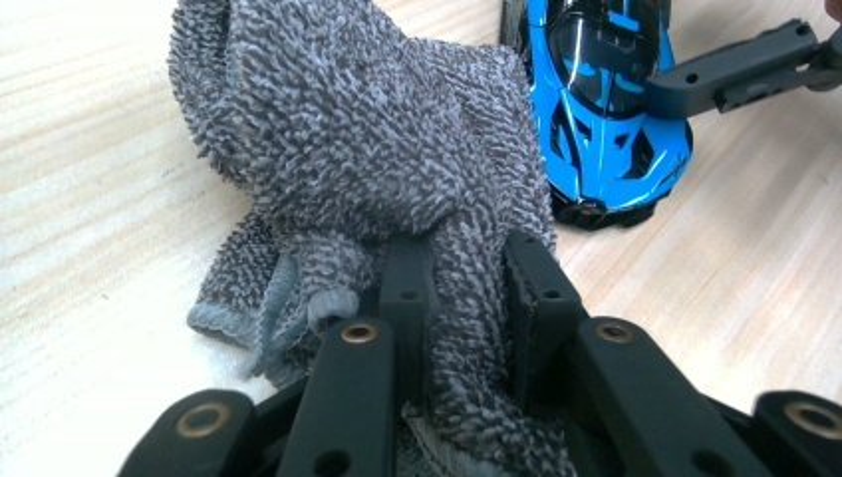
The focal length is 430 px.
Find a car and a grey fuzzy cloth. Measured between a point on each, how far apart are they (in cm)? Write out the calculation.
Car: at (592, 44), depth ≈ 14.5 cm
Grey fuzzy cloth: at (358, 122), depth ≈ 8.0 cm
Difference in the image plane ≈ 8.2 cm
Depth difference = 14.5 − 8.0 = 6.5 cm
Total distance = √(difference in the image plane² + depth difference²) = √(8.2² + 6.5²) = 10.5 cm
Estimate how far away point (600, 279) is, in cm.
14.6
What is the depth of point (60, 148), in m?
0.116
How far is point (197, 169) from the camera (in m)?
0.124
